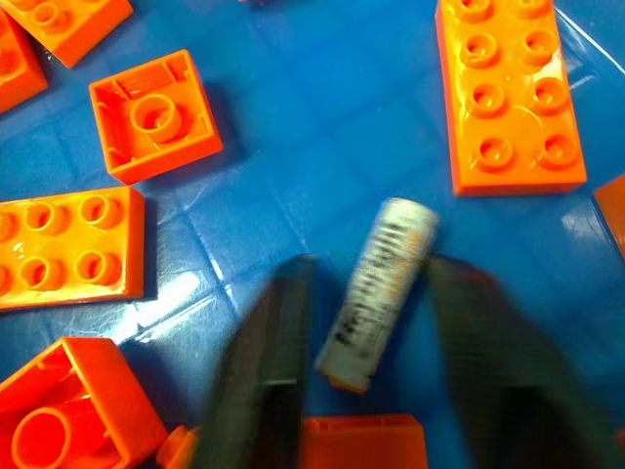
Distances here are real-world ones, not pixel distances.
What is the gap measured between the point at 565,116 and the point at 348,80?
6.4cm

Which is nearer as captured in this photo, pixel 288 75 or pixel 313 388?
pixel 313 388

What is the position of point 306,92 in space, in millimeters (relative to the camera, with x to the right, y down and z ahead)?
(-1, -47, 127)

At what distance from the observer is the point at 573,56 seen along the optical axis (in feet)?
0.383

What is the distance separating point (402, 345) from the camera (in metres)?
0.102

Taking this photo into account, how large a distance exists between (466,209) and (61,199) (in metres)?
0.118

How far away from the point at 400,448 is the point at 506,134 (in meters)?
0.085

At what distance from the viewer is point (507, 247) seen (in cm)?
10.6

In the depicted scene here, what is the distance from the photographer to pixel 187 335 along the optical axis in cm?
11.0

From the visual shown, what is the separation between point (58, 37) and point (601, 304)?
18.6 centimetres

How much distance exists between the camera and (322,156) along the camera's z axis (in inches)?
4.74

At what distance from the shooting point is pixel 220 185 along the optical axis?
0.121 m

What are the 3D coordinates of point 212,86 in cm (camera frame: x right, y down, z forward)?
(-3.3, -5.0, 13.0)

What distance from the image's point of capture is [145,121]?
11.4cm

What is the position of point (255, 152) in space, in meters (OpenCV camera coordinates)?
(-0.017, -0.026, 0.123)

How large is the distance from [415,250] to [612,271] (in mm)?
55

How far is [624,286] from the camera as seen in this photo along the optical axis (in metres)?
0.101

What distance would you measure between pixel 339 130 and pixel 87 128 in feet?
0.278

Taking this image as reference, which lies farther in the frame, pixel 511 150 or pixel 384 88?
pixel 384 88

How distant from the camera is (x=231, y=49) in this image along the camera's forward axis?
0.133 metres

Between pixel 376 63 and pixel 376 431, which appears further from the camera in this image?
pixel 376 63
